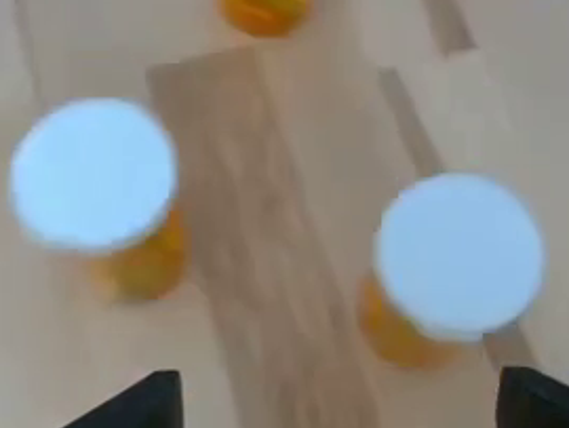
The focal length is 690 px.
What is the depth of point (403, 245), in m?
0.184
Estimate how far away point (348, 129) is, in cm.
26.9
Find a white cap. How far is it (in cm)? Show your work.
Position in the image: (460, 254)
Edge pixels: (399, 196), (519, 315)
Apparent span = sqrt((519 - 399)^2 + (315 - 196)^2) = 169 px
Actual span: about 4.5 cm
Depth = focal length * actual span / apparent span = 690 * 4.5 / 169 = 18.4 cm
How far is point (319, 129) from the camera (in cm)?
26.8
